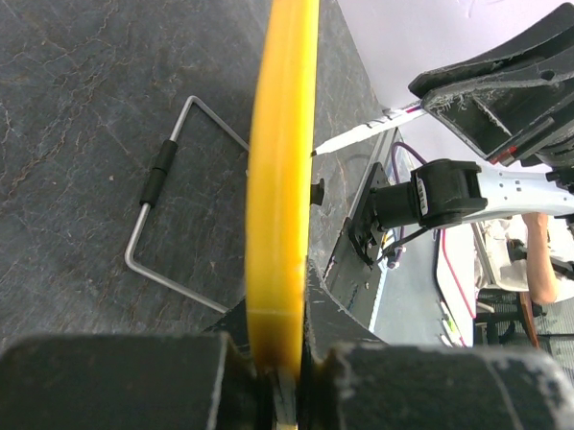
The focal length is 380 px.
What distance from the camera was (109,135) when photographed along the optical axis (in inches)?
9.41

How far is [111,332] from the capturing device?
0.705 ft

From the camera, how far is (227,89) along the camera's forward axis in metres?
0.348

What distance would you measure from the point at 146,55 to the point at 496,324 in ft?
13.891

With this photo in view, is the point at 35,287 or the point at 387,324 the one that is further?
the point at 387,324

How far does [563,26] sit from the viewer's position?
0.247 metres

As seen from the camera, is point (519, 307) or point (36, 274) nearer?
point (36, 274)

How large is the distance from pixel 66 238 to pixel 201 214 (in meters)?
0.102

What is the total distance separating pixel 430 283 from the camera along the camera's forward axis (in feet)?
2.546

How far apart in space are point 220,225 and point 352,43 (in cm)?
52.9

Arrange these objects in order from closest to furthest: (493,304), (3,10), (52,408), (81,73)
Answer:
(52,408)
(3,10)
(81,73)
(493,304)

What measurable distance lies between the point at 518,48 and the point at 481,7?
18.79 inches

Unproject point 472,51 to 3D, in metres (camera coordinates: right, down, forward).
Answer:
(0.335, -0.295, 0.671)

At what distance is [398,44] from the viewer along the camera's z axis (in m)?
0.701

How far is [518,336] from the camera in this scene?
3.562 m

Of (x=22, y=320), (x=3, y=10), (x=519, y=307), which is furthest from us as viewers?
(x=519, y=307)

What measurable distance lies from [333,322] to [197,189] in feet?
0.746

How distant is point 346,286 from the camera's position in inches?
18.24

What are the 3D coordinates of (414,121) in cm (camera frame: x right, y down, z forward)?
(27.6, -20.3, 81.4)

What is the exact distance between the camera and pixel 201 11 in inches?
13.32

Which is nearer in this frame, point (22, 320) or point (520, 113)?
point (22, 320)

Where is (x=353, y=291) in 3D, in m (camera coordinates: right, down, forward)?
(0.084, 0.097, 0.474)

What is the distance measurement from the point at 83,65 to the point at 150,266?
0.132 meters
